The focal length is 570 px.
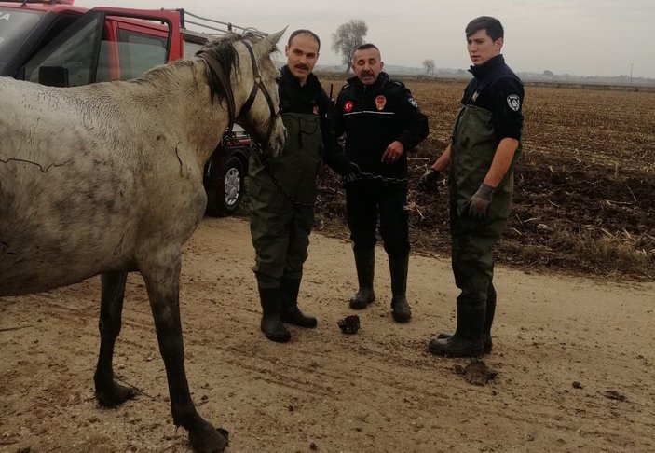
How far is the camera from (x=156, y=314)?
2818 millimetres

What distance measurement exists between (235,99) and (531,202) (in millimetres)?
7048

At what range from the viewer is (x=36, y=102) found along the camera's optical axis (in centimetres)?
226

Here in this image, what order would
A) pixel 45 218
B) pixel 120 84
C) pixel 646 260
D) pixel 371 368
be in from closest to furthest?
1. pixel 45 218
2. pixel 120 84
3. pixel 371 368
4. pixel 646 260

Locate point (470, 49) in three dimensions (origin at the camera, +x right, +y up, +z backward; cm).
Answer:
(97, 119, -382)

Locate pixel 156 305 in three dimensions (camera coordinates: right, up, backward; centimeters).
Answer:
(-84, -39, -280)

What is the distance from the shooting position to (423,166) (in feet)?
37.7

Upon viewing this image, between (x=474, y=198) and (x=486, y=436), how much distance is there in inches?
57.6

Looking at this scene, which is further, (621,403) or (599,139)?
(599,139)

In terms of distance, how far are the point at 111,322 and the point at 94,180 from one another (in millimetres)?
1148

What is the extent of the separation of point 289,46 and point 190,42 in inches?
171

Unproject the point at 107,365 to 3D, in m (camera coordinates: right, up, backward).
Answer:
(-1.24, -0.79, -3.21)

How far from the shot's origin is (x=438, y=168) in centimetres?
443

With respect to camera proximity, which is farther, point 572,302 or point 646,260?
point 646,260

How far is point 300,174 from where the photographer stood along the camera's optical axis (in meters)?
4.17

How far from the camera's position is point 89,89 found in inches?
102

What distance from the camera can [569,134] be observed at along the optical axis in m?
18.5

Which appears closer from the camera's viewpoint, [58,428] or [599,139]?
[58,428]

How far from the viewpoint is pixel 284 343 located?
4.25 m

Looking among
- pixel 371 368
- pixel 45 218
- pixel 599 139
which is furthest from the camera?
pixel 599 139

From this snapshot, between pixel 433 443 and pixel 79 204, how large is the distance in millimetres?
2150

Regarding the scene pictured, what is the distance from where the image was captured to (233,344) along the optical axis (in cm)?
413

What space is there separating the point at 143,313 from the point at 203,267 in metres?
1.40
